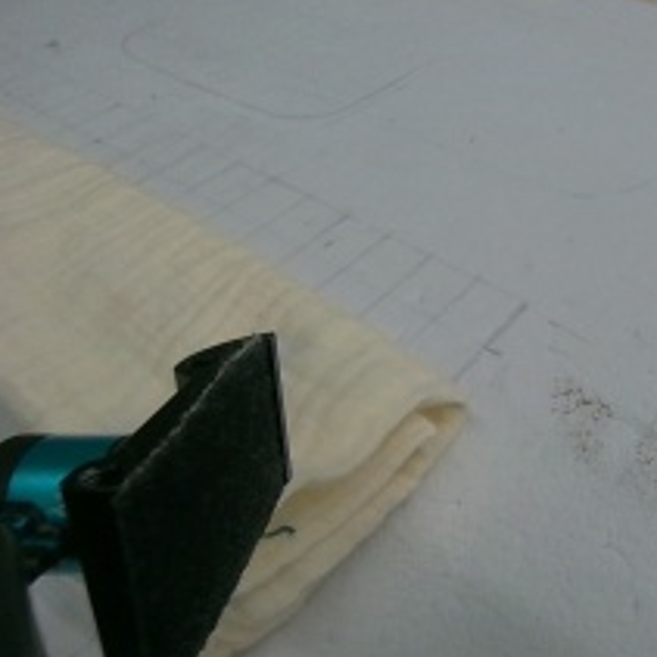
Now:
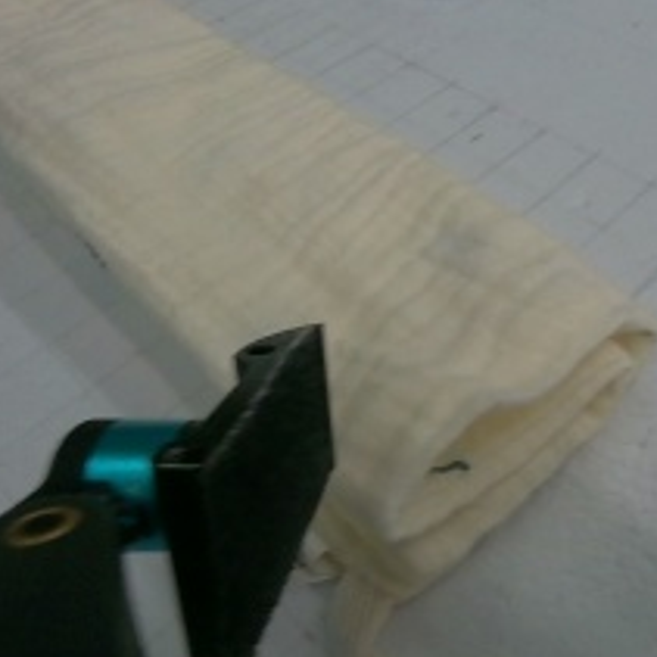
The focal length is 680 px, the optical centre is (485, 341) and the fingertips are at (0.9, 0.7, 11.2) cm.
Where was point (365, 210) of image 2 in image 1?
[213, 318]
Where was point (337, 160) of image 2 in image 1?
[191, 273]
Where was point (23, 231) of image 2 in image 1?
out of view
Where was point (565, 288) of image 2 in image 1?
[376, 376]
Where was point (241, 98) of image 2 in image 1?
[108, 220]
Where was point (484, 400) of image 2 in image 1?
[303, 477]
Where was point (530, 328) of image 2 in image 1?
[344, 415]
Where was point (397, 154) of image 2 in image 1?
[242, 265]
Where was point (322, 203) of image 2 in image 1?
[176, 314]
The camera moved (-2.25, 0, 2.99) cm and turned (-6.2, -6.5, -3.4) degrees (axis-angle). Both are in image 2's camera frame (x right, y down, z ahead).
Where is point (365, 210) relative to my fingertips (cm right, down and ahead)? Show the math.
Same point in image 1: (213, 318)
Lens distortion: small
Without the rotation = (213, 318) rotated by (6.2, 6.5, 3.4) degrees = (301, 233)
Disparity in x = 301 − 365 = -64 px
Pixels from centre = 301 − 485 = -184 px
Depth = (focal length × move right − pixels from centre × move ahead) ÷ disparity = (680 × (-2.25) − (-184) × 2.99) ÷ (-64) = (-1530 − (-550.16)) ÷ (-64) = -979.84 ÷ (-64) = 15.3 cm
Right of the camera = (x − centre x) × depth ÷ focal length = (365 − 485) × 15.3 ÷ 680 = -2.7 cm
Down from the camera = (y − centre y) × depth ÷ focal length = (210 − 341) × 15.3 ÷ 680 = -2.9 cm
Offset = (right, down, depth) − fingertips = (-2.7, -2.9, 15.3) − (0.9, 0.7, 11.2) = (-3.6, -3.6, 4.1) cm
Between the fingers? no
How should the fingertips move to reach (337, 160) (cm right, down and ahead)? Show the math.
Same point in image 1: (191, 273)
Lens distortion: small
Without the rotation = (191, 273) rotated by (6.2, 6.5, 3.4) degrees = (281, 187)
Disparity in x = 281 − 337 = -56 px
Pixels from centre = 281 − 485 = -204 px
Depth = (focal length × move right − pixels from centre × move ahead) ÷ disparity = (680 × (-2.25) − (-204) × 2.99) ÷ (-56) = (-1530 − (-609.96)) ÷ (-56) = -920.04 ÷ (-56) = 16.4 cm
Right of the camera = (x − centre x) × depth ÷ focal length = (337 − 485) × 16.4 ÷ 680 = -3.6 cm
Down from the camera = (y − centre y) × depth ÷ focal length = (160 − 341) × 16.4 ÷ 680 = -4.4 cm
Offset = (right, down, depth) − fingertips = (-3.6, -4.4, 16.4) − (0.9, 0.7, 11.2) = (-4.5, -5.1, 5.2) cm
Between the fingers? no
